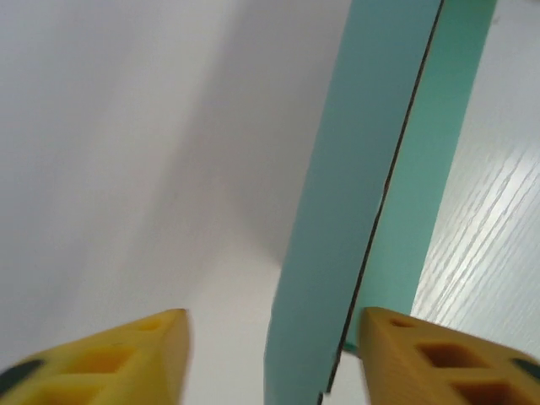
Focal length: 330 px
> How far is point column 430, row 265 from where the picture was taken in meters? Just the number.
0.208
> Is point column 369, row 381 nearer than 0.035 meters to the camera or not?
no
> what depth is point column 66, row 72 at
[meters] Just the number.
0.228
